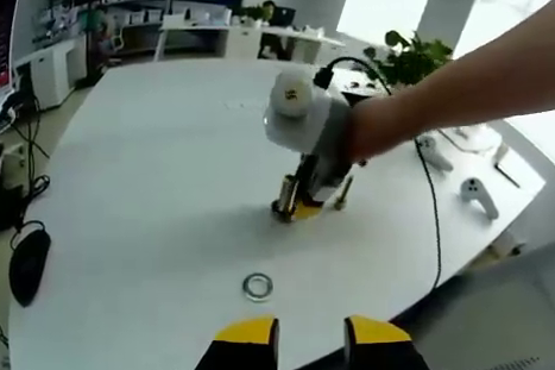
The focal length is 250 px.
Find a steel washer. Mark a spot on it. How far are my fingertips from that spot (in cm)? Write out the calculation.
Where the fingertips would meet: at (302, 304), depth ≈ 12.4 cm
Steel washer: at (257, 287), depth ≈ 27.6 cm
Ahead = object depth − fingertip depth = 27.6 − 12.4 = 15.2 cm
Right of the fingertips ≈ -5.5 cm
Down from the fingertips ≈ 4.1 cm
Distance = √(ahead² + right² + down²) = √(15.2² + (-5.5)² + 4.1²) = 16.7 cm
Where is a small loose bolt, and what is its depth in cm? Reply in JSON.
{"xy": [340, 202], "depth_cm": 40.5}
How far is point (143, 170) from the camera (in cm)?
35.9
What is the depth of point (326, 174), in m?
0.271
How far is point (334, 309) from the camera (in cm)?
27.9
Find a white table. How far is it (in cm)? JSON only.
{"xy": [149, 190], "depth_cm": 33.3}
